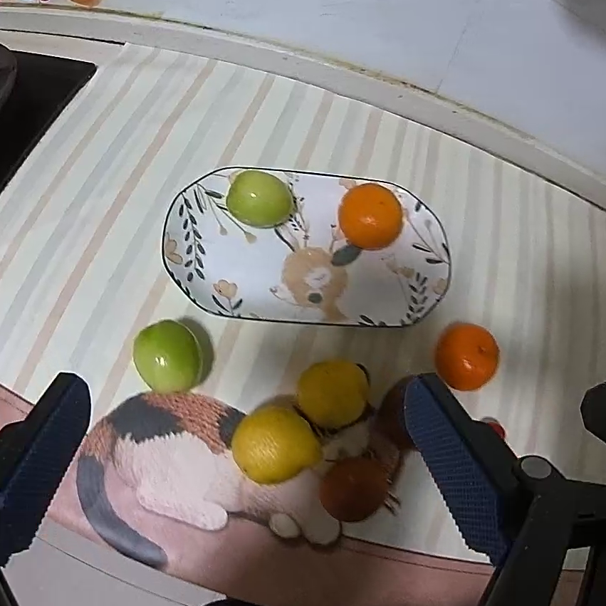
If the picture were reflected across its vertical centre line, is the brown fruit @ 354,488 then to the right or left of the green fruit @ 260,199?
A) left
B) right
A
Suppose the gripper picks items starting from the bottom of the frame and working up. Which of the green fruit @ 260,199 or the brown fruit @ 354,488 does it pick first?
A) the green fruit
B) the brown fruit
B
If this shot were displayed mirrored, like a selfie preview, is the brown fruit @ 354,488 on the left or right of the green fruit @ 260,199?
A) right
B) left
B
